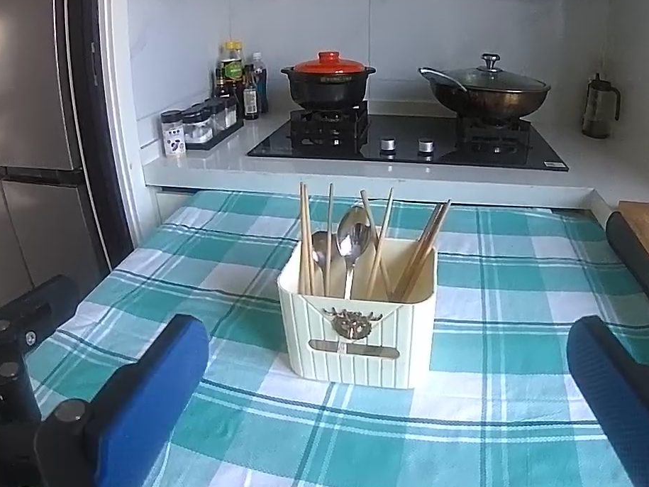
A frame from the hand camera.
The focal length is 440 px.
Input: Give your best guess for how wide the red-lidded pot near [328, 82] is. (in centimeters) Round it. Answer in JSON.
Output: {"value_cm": 20}
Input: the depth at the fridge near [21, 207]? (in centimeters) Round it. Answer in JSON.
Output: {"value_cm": 97}
